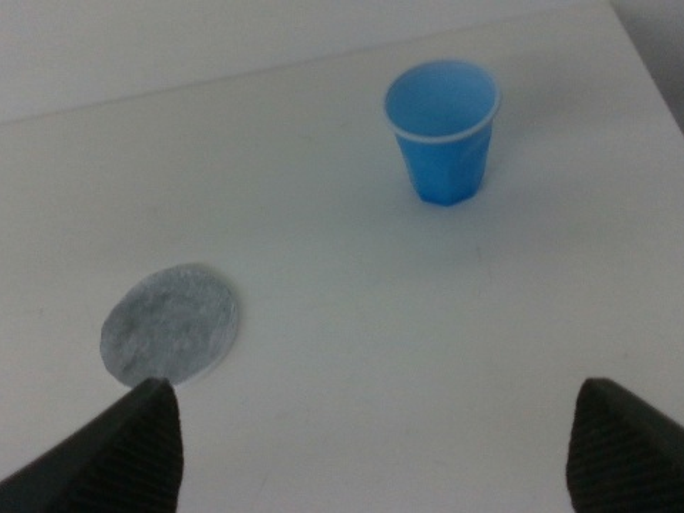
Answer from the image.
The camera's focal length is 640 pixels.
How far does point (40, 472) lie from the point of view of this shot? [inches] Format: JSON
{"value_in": 3.3}
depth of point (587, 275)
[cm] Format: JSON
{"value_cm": 38.5}
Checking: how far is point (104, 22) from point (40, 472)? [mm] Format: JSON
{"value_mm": 493}
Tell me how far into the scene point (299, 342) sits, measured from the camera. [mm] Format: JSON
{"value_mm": 393}
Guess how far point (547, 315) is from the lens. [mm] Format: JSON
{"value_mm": 375}
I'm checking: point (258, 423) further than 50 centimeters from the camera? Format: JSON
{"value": false}
